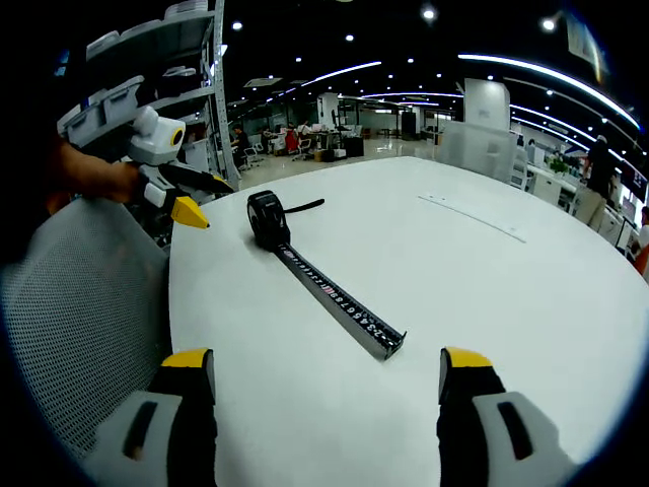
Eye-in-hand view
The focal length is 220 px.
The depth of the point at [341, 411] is 13.7 cm.
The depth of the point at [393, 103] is 509.7 cm.
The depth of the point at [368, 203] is 48.0 cm.
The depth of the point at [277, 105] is 515.6 cm.
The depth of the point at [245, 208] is 51.4 cm.
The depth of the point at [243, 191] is 65.2 cm.
